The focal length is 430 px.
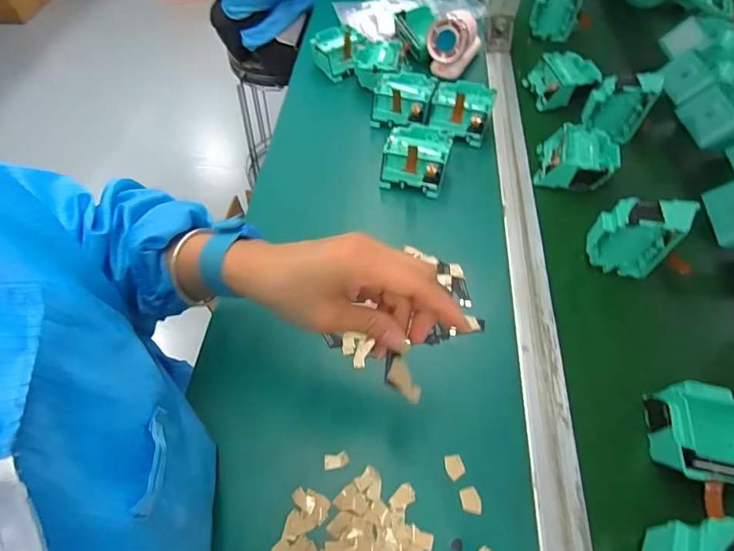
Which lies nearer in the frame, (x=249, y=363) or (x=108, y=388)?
(x=108, y=388)

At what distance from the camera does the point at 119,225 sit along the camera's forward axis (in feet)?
1.02

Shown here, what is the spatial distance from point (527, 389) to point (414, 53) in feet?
1.76

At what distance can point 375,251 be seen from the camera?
255 mm

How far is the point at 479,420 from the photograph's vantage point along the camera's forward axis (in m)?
0.37

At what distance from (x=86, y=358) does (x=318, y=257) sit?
134mm

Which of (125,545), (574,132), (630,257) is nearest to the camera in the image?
(125,545)

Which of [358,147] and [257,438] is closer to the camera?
[257,438]

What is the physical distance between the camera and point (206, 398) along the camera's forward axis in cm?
40.0

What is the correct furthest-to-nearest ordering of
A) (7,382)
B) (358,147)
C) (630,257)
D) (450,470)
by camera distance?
1. (358,147)
2. (630,257)
3. (450,470)
4. (7,382)

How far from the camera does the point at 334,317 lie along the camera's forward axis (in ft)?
0.88

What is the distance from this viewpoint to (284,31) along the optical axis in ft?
3.20

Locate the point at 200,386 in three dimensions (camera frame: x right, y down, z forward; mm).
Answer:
(-162, 108, 402)

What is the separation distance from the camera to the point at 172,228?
0.955ft

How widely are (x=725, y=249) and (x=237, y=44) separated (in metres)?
1.08

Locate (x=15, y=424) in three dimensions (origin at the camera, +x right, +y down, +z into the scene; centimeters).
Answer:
(-13.0, 5.5, 14.7)

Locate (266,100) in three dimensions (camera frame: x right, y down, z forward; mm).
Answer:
(-287, -488, 1208)

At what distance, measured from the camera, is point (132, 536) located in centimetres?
19.7

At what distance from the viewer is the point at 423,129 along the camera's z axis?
540mm

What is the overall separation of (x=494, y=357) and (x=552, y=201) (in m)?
0.27

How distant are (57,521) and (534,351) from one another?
373 millimetres

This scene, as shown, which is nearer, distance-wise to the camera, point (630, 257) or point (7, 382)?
point (7, 382)

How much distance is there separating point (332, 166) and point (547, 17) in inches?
16.28
